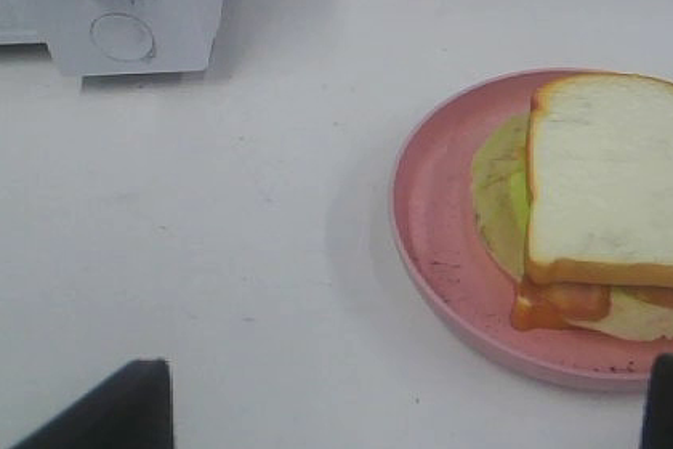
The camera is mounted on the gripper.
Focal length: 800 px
sideways offset of the sandwich near 625,196 from fingertips	right 11cm
left/right shift for the pink plate near 433,230	right 2cm
the sandwich near 625,196 forward offset from the jaw tips along the approach axis	27cm
